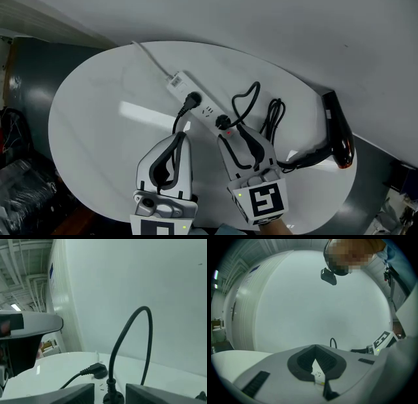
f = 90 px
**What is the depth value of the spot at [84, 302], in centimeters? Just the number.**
51.0

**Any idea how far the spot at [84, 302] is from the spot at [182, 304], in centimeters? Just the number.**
45.8

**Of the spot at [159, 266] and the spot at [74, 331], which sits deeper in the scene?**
spot at [74, 331]

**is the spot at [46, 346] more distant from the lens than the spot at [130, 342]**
Yep.

